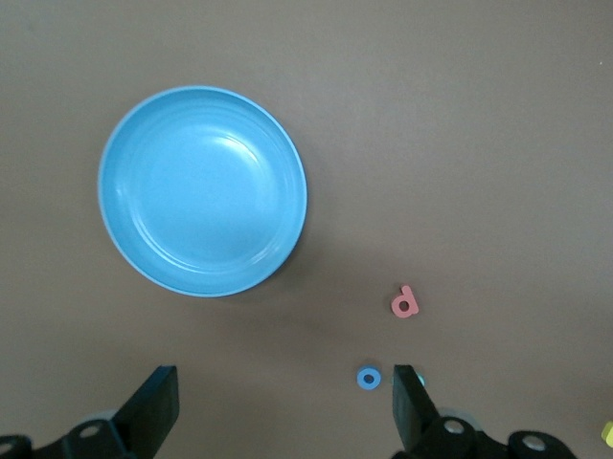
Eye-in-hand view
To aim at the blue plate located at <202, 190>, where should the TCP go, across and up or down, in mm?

96 millimeters left / 87 millimeters up

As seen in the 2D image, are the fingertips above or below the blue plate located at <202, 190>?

below

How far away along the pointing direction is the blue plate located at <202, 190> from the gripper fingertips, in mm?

213 millimeters

